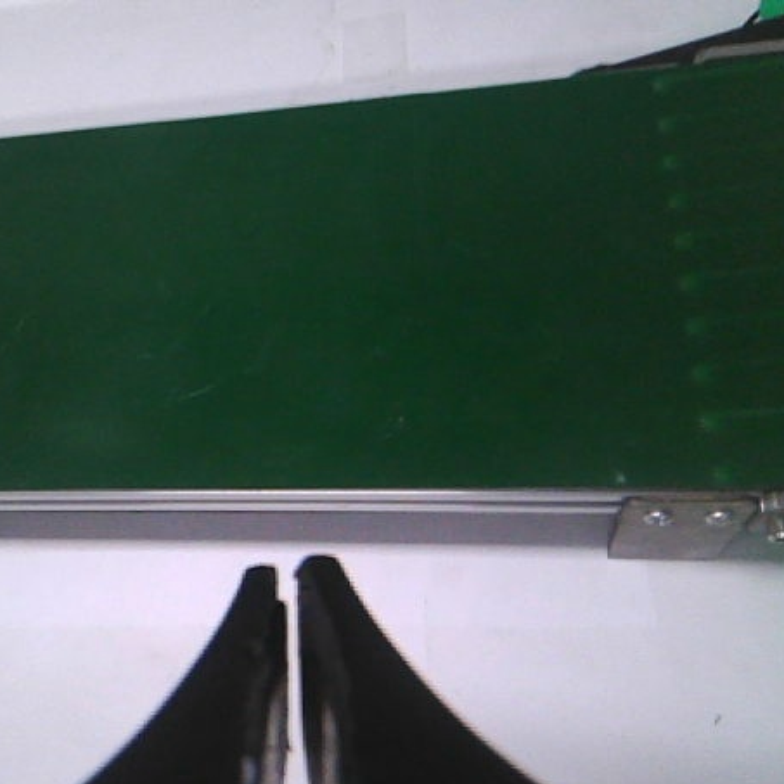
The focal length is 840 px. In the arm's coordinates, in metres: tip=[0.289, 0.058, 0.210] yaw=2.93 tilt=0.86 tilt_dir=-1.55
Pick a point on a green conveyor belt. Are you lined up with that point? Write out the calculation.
Green conveyor belt: at (563, 284)
Where the gripper would land if it went straight down: (429, 719)
Error right in the image ≈ 0.056 m
Error up in the image ≈ 0.126 m
Image right, in the arm's axes = (cos(yaw), sin(yaw)) = (cos(2.93), sin(2.93)) = (-0.978, 0.210)
Image up, in the arm's axes = (-sin(yaw), cos(yaw)) = (-0.210, -0.978)
Move = error right · image right + error up · image up = 0.056 · (-0.978, 0.210) + 0.126 · (-0.210, -0.978) = (-0.081, -0.111) m
Target = tip + move = (0.289, 0.058) + (-0.081, -0.111) = (0.208, -0.053) m
Distance to move = √((-0.081)² + (-0.111)²) = 0.137 m
Lined up (within 0.02 m)? 0.137 ≥ 0.02, so no
